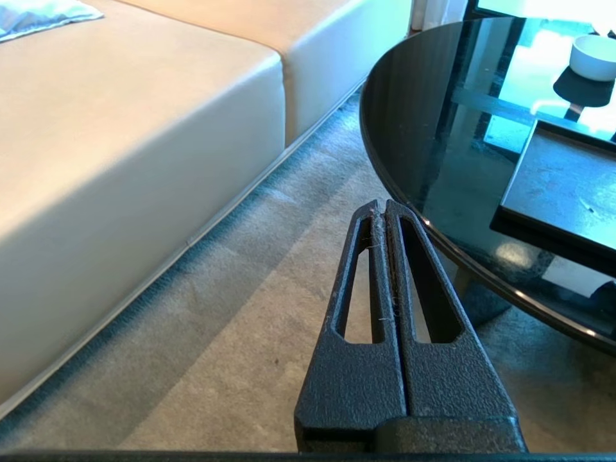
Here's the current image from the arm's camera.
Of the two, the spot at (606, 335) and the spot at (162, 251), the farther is the spot at (162, 251).
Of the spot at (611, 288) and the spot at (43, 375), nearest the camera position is the spot at (611, 288).
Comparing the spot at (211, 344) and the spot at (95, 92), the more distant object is the spot at (211, 344).
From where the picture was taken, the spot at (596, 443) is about 72.7 centimetres away.
